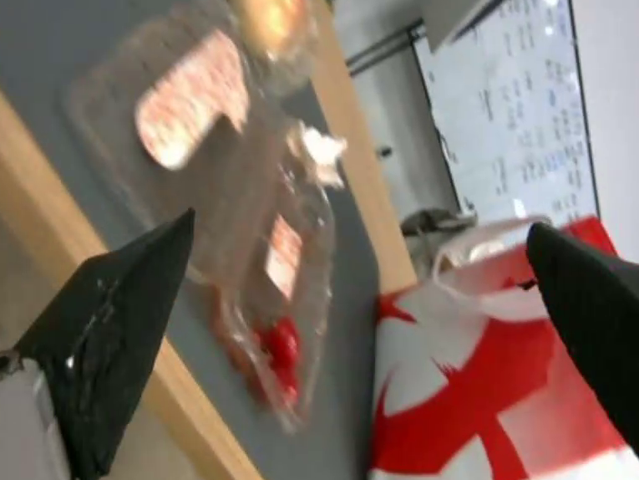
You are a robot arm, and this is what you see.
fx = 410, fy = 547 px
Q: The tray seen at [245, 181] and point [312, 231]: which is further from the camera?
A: Point [312, 231]
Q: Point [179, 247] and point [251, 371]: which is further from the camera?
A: Point [251, 371]
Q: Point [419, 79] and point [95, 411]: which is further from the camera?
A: Point [419, 79]
